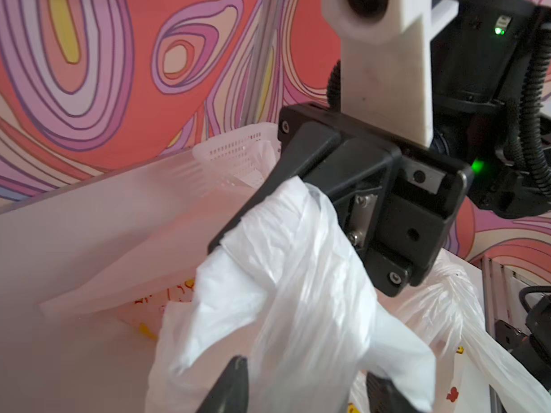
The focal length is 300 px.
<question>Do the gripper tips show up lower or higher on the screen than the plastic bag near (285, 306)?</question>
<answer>lower</answer>
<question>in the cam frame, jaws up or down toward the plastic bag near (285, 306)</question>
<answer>up</answer>
